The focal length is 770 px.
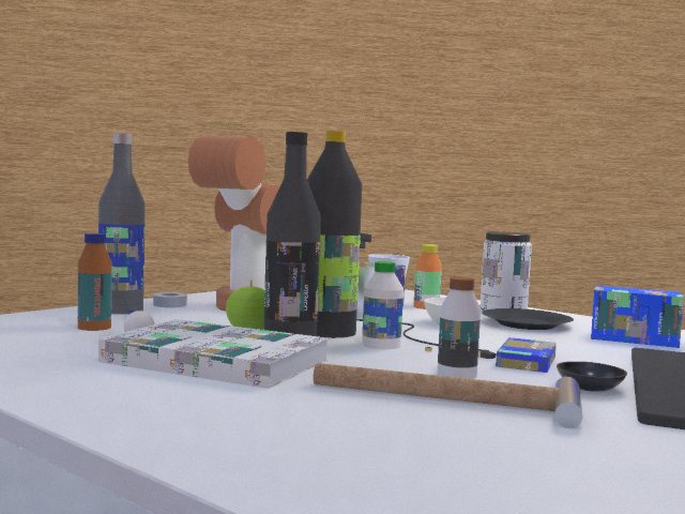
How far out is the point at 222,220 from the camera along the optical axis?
136.7cm

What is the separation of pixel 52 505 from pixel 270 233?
1.312m

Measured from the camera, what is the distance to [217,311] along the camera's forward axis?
1.358m

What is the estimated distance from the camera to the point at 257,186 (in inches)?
52.54

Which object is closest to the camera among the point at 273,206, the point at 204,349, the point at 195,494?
the point at 195,494

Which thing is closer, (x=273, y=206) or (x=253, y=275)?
(x=273, y=206)

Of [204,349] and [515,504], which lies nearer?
[515,504]

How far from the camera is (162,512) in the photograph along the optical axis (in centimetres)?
59.4

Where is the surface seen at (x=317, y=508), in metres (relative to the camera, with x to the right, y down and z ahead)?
(-0.018, 0.181, 0.556)

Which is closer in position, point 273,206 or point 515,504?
point 515,504

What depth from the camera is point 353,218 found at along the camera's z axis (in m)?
1.159

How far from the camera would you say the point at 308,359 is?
96.6 cm

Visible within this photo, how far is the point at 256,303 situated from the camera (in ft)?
3.789

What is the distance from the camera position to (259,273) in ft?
4.487

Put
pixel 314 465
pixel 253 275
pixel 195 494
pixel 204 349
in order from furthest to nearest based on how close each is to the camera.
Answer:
pixel 253 275, pixel 204 349, pixel 314 465, pixel 195 494

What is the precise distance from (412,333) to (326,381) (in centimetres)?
37.1

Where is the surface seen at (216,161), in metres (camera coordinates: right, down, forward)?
(-0.207, -0.157, 1.264)

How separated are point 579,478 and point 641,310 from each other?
0.641 m

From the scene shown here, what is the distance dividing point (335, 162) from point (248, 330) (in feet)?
0.947

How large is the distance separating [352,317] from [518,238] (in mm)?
409

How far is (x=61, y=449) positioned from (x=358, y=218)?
1.971 feet

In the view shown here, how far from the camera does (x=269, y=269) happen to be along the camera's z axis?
1071mm

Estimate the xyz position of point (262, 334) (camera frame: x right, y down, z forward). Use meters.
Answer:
(-0.106, 0.103, 1.021)
